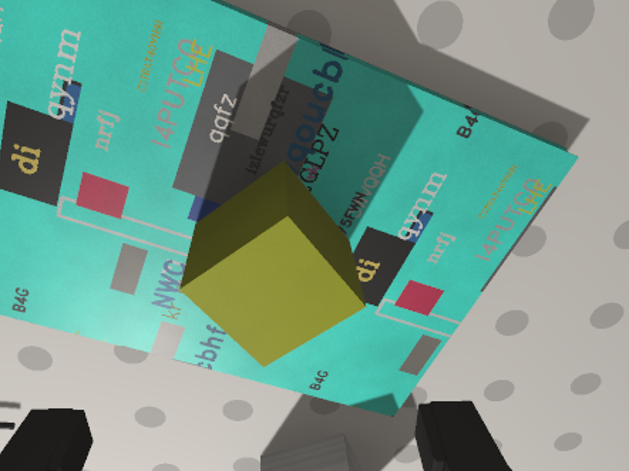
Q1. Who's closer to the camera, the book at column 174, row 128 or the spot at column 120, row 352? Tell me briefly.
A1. The closer one is the book at column 174, row 128.

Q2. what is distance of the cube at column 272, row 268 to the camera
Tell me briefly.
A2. It's roughly 6.8 inches from the lens.

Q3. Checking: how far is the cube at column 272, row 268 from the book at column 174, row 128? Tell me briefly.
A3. roughly 2.6 inches

